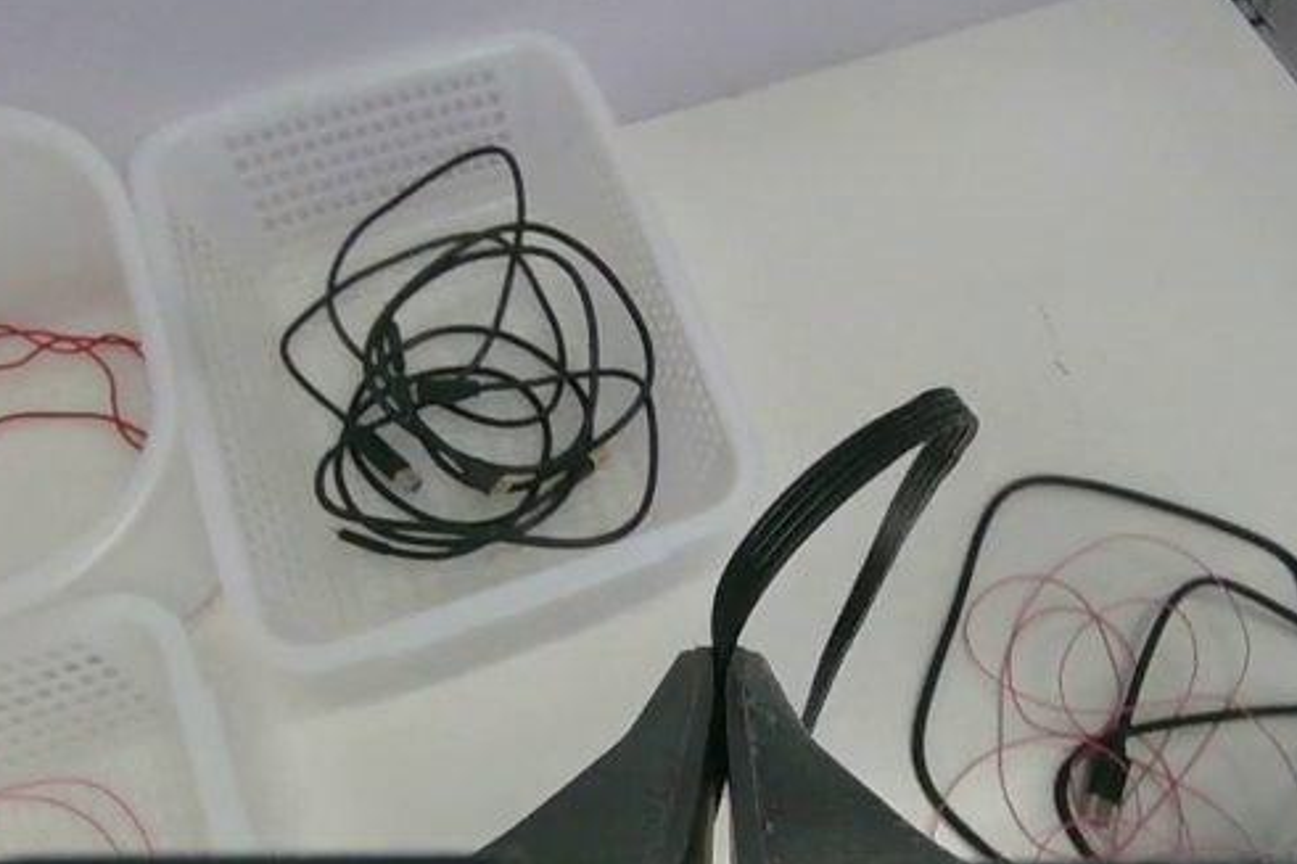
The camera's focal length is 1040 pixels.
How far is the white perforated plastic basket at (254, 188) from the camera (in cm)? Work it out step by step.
Real size ≈ 34.2 cm
Opposite edges: (353, 71), (526, 640)
Size in the image = sqrt((526 - 353)^2 + (640 - 71)^2) = 595 px
Distance from the camera = focal length * real size / size in the image = 1040 * 34.2 / 595 = 59.8 cm
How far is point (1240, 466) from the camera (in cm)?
64.6
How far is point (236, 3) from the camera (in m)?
0.54
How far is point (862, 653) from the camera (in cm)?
59.1
